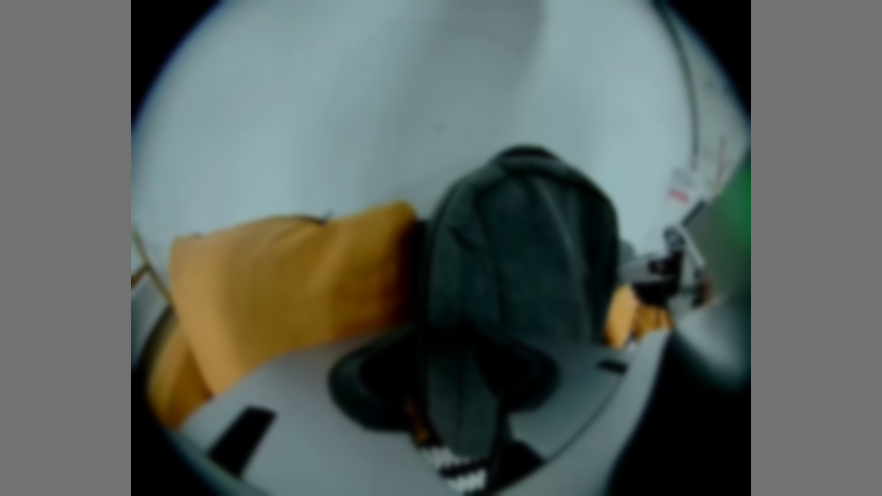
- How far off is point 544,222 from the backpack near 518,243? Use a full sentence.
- distance from the backpack near 518,243 to point 544,222 is roughly 3.2cm
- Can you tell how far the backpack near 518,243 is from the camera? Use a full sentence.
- In camera coordinates, the backpack near 518,243 has a depth of 11.1cm.
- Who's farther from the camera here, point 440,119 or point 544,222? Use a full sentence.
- When point 440,119 and point 544,222 are compared by camera distance, the farther is point 440,119.
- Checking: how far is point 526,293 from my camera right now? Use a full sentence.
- Relative to the camera, point 526,293 sits at a depth of 10.7cm.
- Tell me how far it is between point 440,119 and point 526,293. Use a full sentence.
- From point 440,119 to point 526,293 it is 21.1cm.
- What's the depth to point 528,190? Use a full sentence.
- In camera coordinates, point 528,190 has a depth of 11.2cm.
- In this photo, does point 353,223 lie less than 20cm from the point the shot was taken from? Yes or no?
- yes
